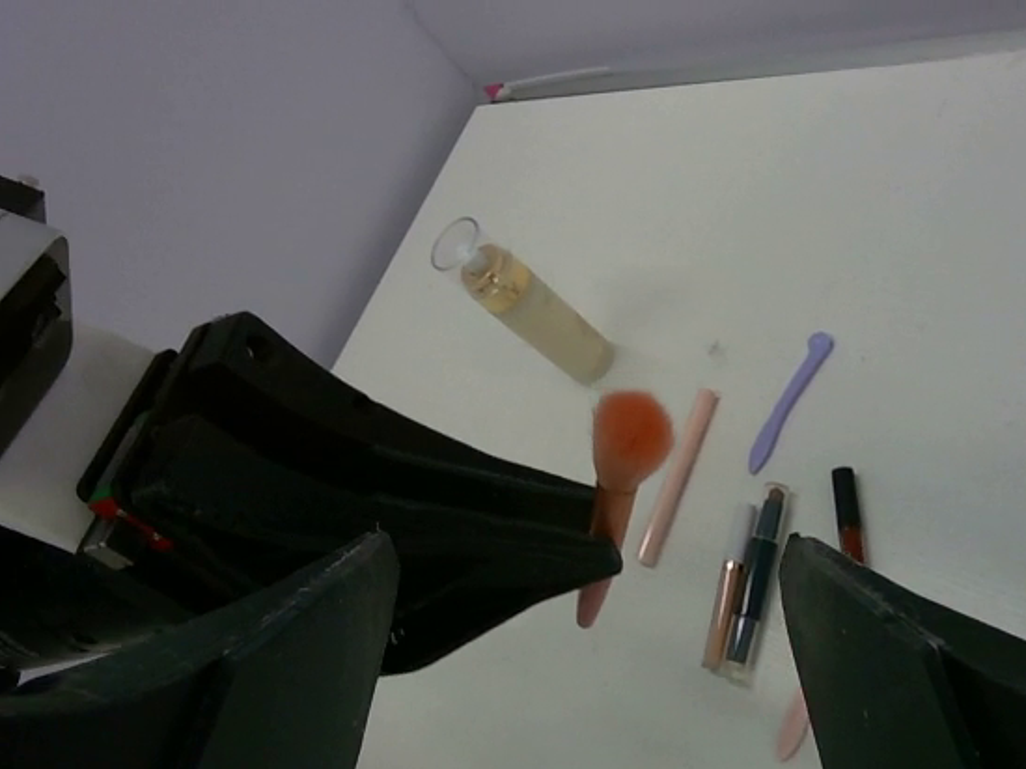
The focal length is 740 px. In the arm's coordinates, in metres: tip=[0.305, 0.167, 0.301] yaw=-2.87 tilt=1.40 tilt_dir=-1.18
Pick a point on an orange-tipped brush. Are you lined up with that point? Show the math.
Orange-tipped brush: pixel (631, 433)
Spot straight below the gripper: (916, 728)
Gap right in the image ≈ 0.001 m
Gap up in the image ≈ 0.036 m
Image right, in the arm's axes = (cos(yaw), sin(yaw)) = (cos(-2.87), sin(-2.87)) = (-0.963, -0.268)
Image up, in the arm's axes = (-sin(yaw), cos(yaw)) = (0.268, -0.963)
Move = gap right × image right + gap up × image up = 0.001 × (-0.963, -0.268) + 0.036 × (0.268, -0.963) = (0.009, -0.035) m
New position = tip + move = (0.305, 0.167) + (0.009, -0.035) = (0.314, 0.132) m
Length of the move = √(0.009² + (-0.035)²) = 0.036 m
Lined up (within 0.02 m)? 0.036 ≥ 0.02, so no
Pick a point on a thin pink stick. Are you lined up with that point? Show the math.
Thin pink stick: pixel (672, 489)
Spot straight below the gripper: (916, 728)
Gap right in the image ≈ -0.125 m
Gap up in the image ≈ 0.165 m
Image right, in the arm's axes = (cos(yaw), sin(yaw)) = (cos(-2.87), sin(-2.87)) = (-0.963, -0.268)
Image up, in the arm's axes = (-sin(yaw), cos(yaw)) = (0.268, -0.963)
Move = gap right × image right + gap up × image up = -0.125 × (-0.963, -0.268) + 0.165 × (0.268, -0.963) = (0.165, -0.125) m
New position = tip + move = (0.305, 0.167) + (0.165, -0.125) = (0.470, 0.042) m
Length of the move = √(0.165² + (-0.125)²) = 0.207 m
Lined up (within 0.02 m)? 0.207 ≥ 0.02, so no
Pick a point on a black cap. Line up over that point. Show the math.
Black cap: pixel (842, 476)
Spot straight below the gripper: (916, 728)
Gap right in the image ≈ -0.012 m
Gap up in the image ≈ 0.140 m
Image right, in the arm's axes = (cos(yaw), sin(yaw)) = (cos(-2.87), sin(-2.87)) = (-0.963, -0.268)
Image up, in the arm's axes = (-sin(yaw), cos(yaw)) = (0.268, -0.963)
Move = gap right × image right + gap up × image up = -0.012 × (-0.963, -0.268) + 0.140 × (0.268, -0.963) = (0.049, -0.132) m
New position = tip + move = (0.305, 0.167) + (0.049, -0.132) = (0.354, 0.035) m
Length of the move = √(0.049² + (-0.132)²) = 0.141 m
Lined up to begin with (within 0.02 m)? 0.141 ≥ 0.02, so no
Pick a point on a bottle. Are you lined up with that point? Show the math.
Bottle: pixel (489, 271)
Spot straight below the gripper: (916, 728)
Gap right in the image ≈ -0.183 m
Gap up in the image ≈ 0.286 m
Image right, in the arm's axes = (cos(yaw), sin(yaw)) = (cos(-2.87), sin(-2.87)) = (-0.963, -0.268)
Image up, in the arm's axes = (-sin(yaw), cos(yaw)) = (0.268, -0.963)
Move = gap right × image right + gap up × image up = -0.183 × (-0.963, -0.268) + 0.286 × (0.268, -0.963) = (0.253, -0.226) m
New position = tip + move = (0.305, 0.167) + (0.253, -0.226) = (0.558, -0.059) m
Length of the move = √(0.253² + (-0.226)²) = 0.339 m
Lined up (within 0.02 m)? 0.339 ≥ 0.02, so no
